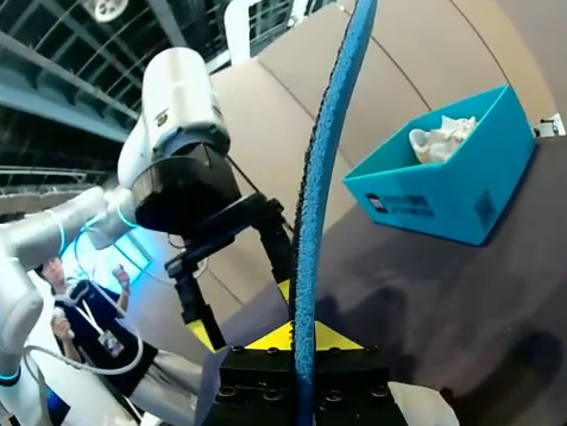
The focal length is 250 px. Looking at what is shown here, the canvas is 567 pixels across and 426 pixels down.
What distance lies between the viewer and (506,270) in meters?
0.210

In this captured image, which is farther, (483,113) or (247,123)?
(247,123)

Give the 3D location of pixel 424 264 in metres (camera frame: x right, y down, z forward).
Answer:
(0.227, 0.081, 0.351)

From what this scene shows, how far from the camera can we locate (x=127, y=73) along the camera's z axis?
4.294 m

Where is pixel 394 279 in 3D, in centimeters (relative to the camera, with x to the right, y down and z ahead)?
(18.6, 11.1, 38.4)

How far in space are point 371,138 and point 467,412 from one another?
185.1cm

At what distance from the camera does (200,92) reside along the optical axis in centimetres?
25.2

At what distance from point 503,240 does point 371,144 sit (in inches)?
65.02

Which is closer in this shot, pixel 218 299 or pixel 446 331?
pixel 446 331

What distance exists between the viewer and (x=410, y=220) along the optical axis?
43.1 cm

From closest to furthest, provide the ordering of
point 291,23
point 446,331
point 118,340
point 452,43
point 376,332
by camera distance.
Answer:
point 446,331
point 376,332
point 118,340
point 452,43
point 291,23

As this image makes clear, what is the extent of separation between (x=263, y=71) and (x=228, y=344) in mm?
1813

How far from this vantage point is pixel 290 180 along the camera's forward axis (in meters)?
1.635

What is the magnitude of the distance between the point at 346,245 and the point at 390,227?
0.141 m

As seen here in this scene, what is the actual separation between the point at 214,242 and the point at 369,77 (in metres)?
1.850

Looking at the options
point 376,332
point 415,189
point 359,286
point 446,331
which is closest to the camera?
point 446,331

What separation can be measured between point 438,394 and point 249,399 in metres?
0.142

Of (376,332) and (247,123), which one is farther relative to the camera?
(247,123)

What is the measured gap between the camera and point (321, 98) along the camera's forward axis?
1731 mm

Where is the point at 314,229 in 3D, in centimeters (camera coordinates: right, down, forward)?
(0.9, 0.5, 7.4)

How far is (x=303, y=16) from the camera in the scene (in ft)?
15.590

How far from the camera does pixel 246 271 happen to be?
5.752ft

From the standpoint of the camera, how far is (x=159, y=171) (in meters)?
0.163
